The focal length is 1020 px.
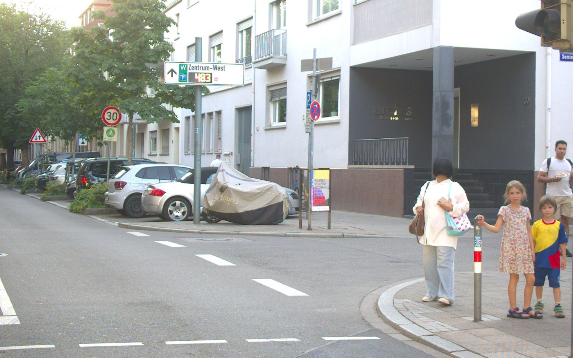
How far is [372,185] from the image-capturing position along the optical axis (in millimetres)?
27006

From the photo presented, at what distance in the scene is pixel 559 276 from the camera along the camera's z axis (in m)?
9.70

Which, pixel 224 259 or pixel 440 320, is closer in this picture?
pixel 440 320

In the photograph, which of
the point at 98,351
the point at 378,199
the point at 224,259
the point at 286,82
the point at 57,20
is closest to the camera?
the point at 98,351

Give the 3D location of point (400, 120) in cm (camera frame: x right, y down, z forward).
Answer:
(323, -151, 2857)

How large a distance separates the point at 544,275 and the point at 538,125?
1508cm

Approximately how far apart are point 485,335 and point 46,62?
180 ft

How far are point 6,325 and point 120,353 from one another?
162cm

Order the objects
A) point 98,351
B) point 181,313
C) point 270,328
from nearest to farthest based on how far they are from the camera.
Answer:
point 98,351, point 270,328, point 181,313

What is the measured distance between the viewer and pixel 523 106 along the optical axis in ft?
81.3

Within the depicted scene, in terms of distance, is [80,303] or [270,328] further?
[80,303]

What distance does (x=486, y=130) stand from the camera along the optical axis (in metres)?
26.4

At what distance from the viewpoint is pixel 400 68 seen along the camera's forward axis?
28.5 metres

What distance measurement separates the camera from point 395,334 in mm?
9270

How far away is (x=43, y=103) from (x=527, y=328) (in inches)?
1726

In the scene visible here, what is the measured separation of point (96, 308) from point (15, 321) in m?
1.04

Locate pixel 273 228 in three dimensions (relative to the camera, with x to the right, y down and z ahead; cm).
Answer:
(-24, 112, 2187)

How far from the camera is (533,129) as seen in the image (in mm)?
24268

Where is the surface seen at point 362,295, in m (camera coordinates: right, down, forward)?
(0.88, 1.35, 11.54)

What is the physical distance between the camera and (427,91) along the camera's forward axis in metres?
28.8

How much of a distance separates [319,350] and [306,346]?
0.22 metres

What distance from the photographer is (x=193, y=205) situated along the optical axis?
2497 centimetres

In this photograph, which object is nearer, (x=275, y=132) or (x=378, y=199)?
(x=378, y=199)
